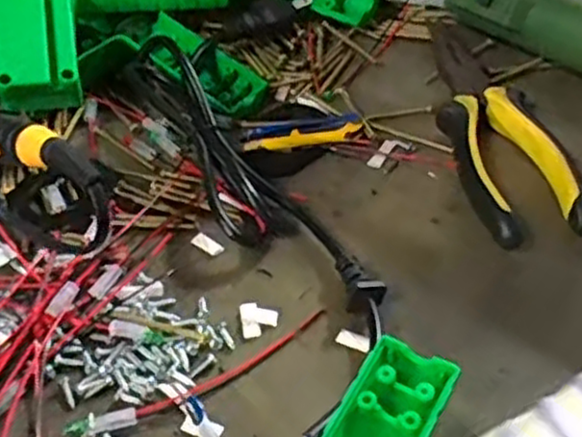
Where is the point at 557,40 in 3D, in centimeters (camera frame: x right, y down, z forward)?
(15.3, -10.2, 41.9)

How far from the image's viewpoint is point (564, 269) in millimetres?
344

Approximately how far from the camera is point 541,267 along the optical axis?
1.137 ft

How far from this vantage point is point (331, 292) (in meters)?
0.34

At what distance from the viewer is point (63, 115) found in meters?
0.46

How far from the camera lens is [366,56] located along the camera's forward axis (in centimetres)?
46.5

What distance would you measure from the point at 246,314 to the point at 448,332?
3.64 inches

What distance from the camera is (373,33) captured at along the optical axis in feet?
1.59

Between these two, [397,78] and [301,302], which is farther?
[397,78]

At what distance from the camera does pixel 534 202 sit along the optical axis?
0.38 meters

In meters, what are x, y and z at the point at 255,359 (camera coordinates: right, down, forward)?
(-0.016, 0.063, 0.328)

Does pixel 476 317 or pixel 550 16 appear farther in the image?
pixel 550 16

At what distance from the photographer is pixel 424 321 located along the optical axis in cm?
33.0

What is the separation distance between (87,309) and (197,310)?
5.4 cm

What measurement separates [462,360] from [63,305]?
18.4 cm

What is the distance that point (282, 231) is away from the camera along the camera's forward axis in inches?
14.96

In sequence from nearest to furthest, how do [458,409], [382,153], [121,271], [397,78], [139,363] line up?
1. [458,409]
2. [139,363]
3. [121,271]
4. [382,153]
5. [397,78]

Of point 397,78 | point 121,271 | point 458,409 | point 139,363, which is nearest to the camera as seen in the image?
point 458,409

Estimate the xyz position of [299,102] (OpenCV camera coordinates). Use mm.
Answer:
(5, -70, 442)

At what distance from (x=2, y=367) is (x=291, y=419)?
0.437 feet

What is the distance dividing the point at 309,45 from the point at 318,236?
0.16 meters

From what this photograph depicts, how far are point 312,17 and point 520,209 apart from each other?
0.20m

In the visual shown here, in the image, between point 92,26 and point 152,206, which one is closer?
point 152,206
